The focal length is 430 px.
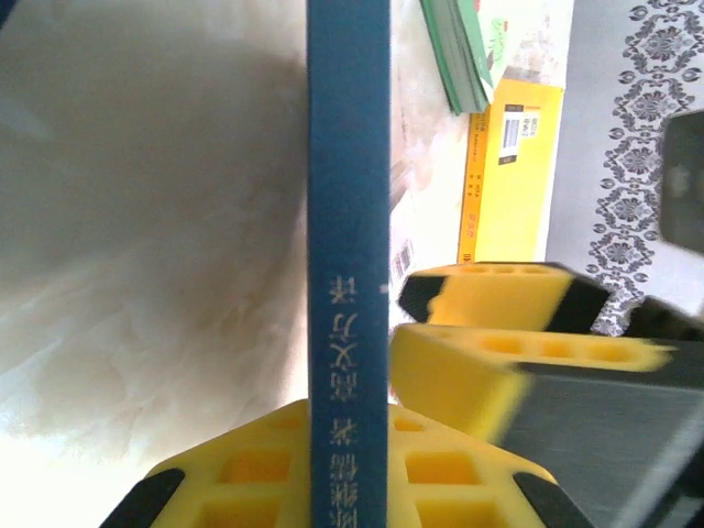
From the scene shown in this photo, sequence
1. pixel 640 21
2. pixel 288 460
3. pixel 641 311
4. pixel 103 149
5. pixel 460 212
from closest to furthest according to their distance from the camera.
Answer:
1. pixel 288 460
2. pixel 103 149
3. pixel 641 311
4. pixel 460 212
5. pixel 640 21

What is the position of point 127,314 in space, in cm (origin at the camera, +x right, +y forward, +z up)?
(-6.1, 12.1, -1.3)

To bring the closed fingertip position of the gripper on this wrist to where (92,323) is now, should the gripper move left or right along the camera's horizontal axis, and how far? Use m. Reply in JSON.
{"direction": "left", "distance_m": 0.068}

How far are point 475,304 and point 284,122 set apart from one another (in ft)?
0.329

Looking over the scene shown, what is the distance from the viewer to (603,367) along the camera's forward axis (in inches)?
3.59

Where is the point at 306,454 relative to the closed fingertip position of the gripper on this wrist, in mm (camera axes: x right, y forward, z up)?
(-7, -23, 4)

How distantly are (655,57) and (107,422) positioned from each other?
561 mm

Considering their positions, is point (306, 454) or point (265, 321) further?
point (265, 321)

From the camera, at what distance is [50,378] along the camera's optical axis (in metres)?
0.109

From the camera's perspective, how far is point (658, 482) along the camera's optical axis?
0.284 feet

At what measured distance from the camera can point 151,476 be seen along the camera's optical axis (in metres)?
0.062

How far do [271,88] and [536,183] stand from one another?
0.931 feet

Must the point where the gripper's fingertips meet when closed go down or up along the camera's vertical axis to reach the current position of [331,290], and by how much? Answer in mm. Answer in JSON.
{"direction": "up", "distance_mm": 31}

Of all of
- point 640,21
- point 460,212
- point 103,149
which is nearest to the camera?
point 103,149

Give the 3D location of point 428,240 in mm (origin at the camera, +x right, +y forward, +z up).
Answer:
(50, 261, 16)

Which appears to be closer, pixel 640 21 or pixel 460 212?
pixel 460 212

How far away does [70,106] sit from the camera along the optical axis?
9.9cm

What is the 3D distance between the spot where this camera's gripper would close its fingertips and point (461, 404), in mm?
25

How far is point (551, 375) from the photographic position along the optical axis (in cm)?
8.7

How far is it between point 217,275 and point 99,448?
60mm

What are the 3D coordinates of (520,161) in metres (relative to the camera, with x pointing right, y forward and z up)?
(0.131, 0.320, 0.079)

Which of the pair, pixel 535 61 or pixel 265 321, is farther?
pixel 535 61

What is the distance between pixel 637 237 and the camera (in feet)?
1.719

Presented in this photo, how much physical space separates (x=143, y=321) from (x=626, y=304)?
62.0 centimetres

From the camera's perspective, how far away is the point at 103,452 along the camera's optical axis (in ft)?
0.409

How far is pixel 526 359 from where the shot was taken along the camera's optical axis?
0.097 meters

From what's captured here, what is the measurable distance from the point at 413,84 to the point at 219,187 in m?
0.123
